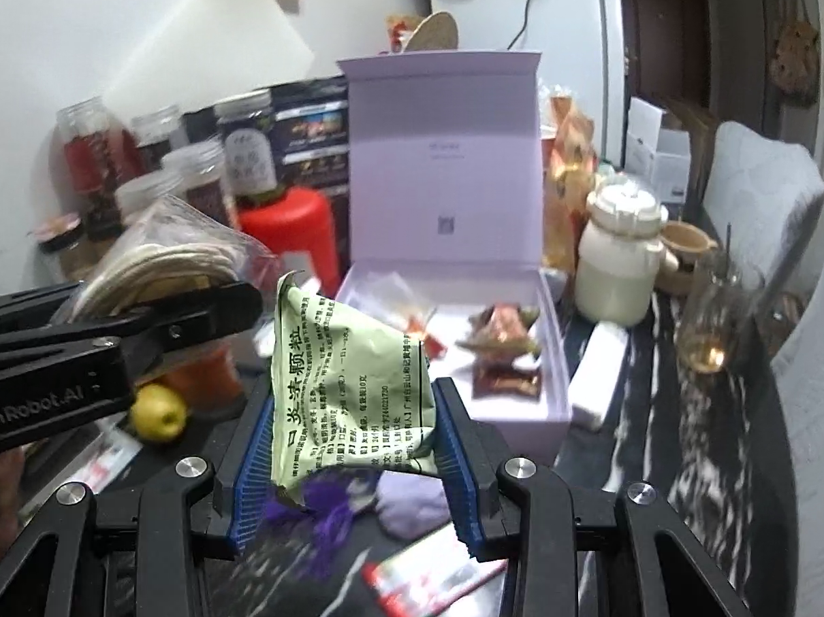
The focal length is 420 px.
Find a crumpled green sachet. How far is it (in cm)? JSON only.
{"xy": [352, 376], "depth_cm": 10.8}
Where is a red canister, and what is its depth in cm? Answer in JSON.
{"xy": [289, 233], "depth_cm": 40.8}
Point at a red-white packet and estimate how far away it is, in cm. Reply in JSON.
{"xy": [432, 588], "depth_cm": 21.3}
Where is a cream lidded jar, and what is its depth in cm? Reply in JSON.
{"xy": [615, 262], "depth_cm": 36.8}
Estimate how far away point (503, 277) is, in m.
0.457
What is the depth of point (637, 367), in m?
0.358
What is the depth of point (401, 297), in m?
0.454
